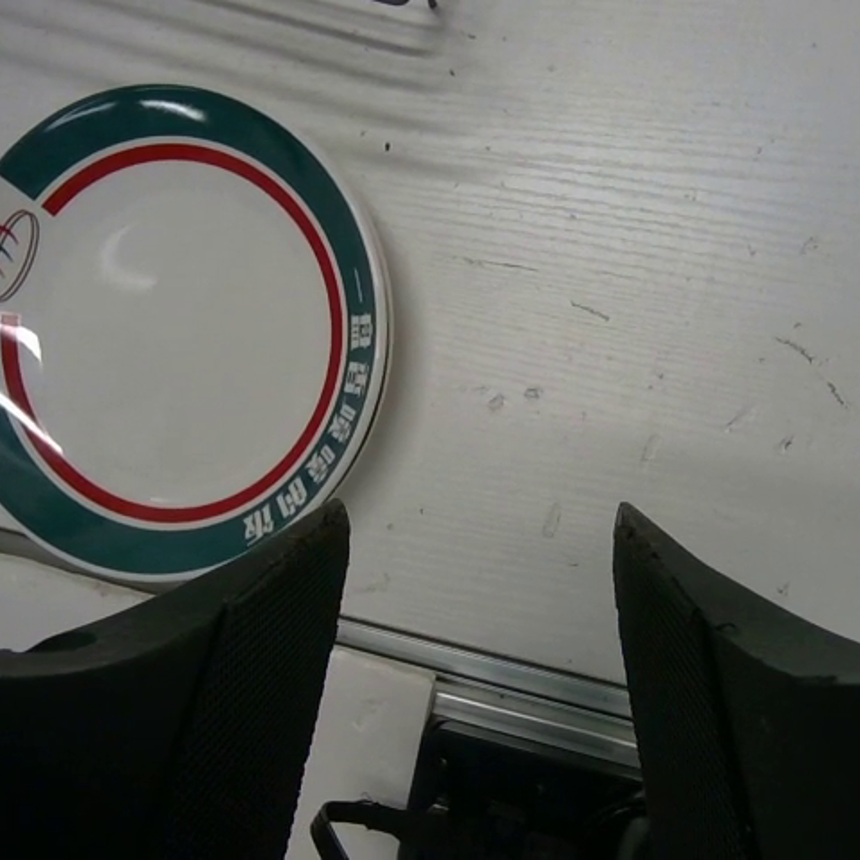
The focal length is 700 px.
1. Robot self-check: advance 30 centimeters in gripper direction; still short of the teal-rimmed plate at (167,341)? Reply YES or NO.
NO
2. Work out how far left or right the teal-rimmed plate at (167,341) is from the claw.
5.6 inches to the left
